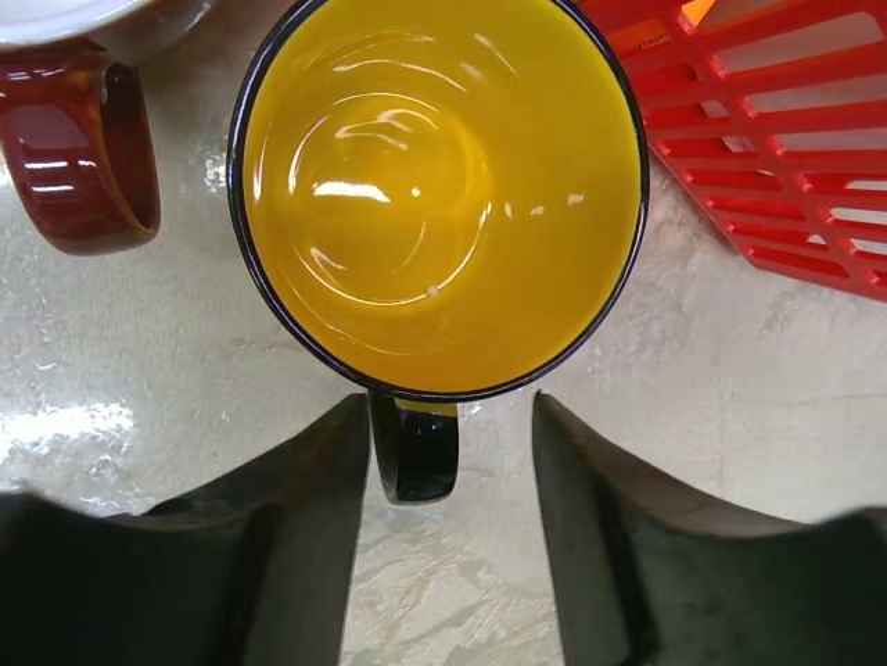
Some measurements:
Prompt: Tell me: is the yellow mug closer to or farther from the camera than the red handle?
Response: farther

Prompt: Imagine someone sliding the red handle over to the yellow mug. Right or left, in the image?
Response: right

